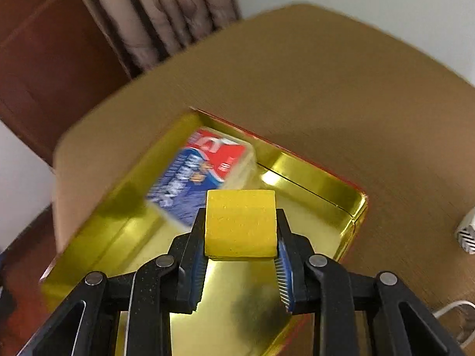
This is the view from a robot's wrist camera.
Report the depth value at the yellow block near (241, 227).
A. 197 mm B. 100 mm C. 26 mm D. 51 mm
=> B
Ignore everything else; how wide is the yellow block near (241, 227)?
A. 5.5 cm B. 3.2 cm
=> B
